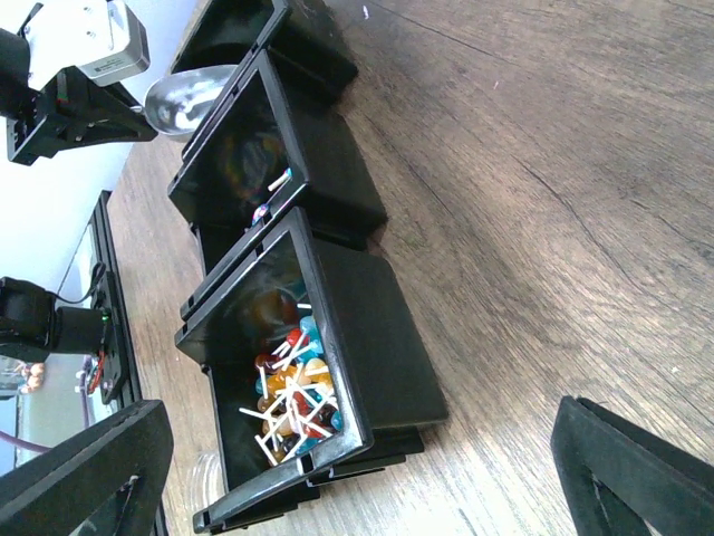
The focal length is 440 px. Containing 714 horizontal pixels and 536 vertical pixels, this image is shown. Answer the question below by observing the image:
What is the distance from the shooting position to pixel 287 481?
0.19 meters

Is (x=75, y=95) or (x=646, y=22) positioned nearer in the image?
(x=646, y=22)

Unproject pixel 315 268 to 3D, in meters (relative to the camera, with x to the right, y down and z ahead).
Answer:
(-0.018, 0.000, 0.202)

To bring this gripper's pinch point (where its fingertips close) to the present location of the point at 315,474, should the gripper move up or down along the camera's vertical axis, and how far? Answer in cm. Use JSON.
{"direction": "down", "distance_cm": 5.1}

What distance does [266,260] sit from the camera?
23.6cm

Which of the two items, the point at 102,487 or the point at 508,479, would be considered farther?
the point at 508,479

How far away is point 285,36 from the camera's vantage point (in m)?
0.28

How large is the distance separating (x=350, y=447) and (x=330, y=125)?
0.21 m

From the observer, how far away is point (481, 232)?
233 mm

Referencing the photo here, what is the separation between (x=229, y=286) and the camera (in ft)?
0.83

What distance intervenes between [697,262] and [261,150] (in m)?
0.28

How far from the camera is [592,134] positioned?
20.1cm

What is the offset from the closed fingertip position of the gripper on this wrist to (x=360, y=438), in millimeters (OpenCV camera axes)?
(1, 29, 67)

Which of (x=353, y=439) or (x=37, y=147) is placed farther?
(x=37, y=147)

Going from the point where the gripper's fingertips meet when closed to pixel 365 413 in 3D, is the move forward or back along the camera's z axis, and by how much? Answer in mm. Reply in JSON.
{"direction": "forward", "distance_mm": 74}

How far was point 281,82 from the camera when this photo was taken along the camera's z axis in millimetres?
274

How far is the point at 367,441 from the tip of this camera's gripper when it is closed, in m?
0.07

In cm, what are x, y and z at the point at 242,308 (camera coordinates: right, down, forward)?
(-7.0, 2.5, 27.2)

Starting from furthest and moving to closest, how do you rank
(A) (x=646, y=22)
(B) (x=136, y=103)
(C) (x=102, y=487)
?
1. (B) (x=136, y=103)
2. (A) (x=646, y=22)
3. (C) (x=102, y=487)

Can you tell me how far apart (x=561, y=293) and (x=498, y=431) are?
0.237 feet

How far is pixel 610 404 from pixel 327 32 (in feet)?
0.94

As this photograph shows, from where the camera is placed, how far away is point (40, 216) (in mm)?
772

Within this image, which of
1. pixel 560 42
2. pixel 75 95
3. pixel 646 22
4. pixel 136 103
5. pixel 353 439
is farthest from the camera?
pixel 136 103

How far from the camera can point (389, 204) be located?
0.28m

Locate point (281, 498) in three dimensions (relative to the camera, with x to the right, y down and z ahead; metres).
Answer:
(-0.042, 0.132, 0.247)

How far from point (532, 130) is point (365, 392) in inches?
6.14

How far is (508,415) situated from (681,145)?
0.452ft
